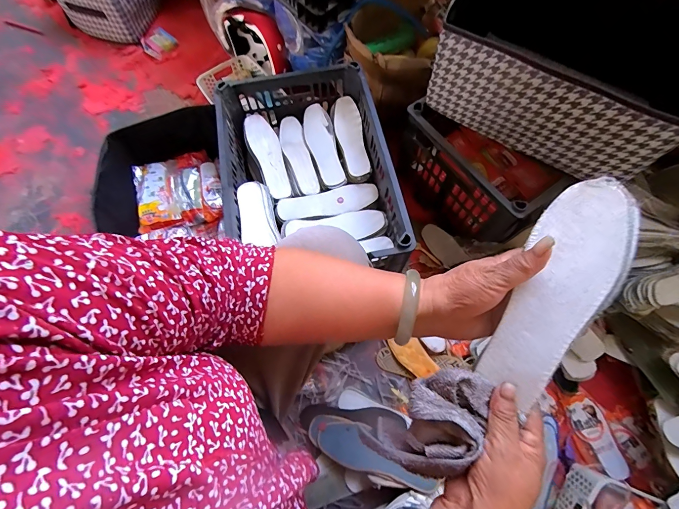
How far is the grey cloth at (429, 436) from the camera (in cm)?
29.8
